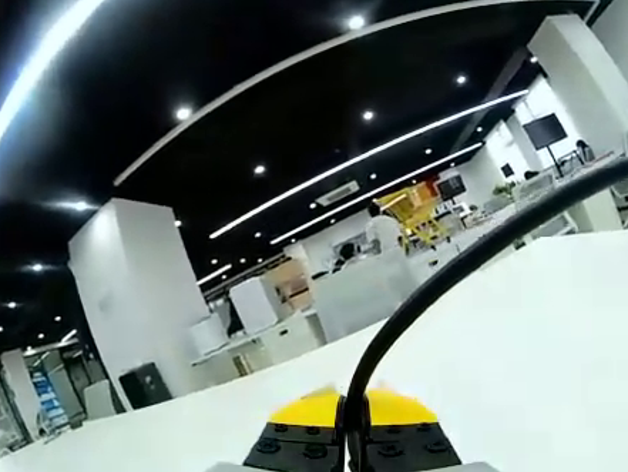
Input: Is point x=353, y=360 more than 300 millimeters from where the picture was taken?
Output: yes
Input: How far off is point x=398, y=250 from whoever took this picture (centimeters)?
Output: 121.4
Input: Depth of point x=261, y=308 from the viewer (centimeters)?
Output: 220.5
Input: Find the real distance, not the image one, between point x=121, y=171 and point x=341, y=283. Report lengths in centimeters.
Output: 293.9
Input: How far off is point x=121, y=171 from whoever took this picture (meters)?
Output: 2.840
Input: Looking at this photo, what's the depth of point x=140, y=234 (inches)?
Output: 107.3
